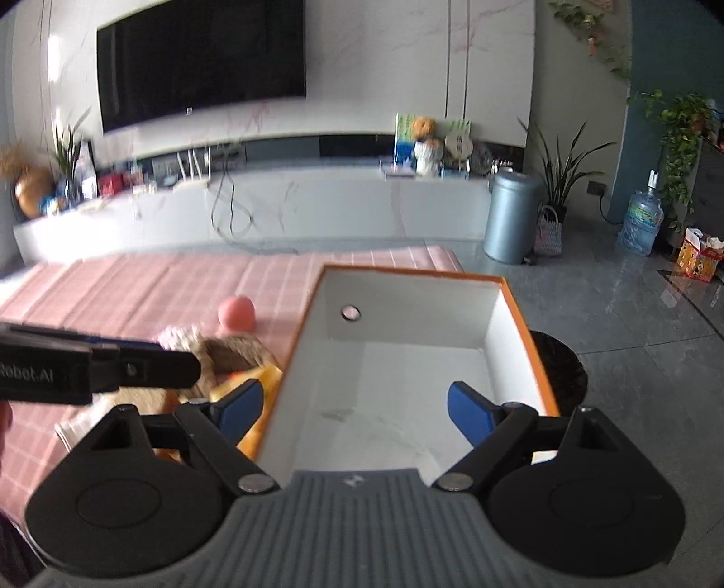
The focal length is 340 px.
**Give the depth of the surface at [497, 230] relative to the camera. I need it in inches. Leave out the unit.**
56.4

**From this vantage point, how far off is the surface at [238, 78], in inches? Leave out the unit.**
50.9

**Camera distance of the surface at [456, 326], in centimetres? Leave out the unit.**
40.4

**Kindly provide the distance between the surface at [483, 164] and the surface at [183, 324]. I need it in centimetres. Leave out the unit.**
161.0

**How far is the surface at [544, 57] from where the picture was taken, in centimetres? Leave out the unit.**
125.6

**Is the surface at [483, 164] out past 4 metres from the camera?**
No.

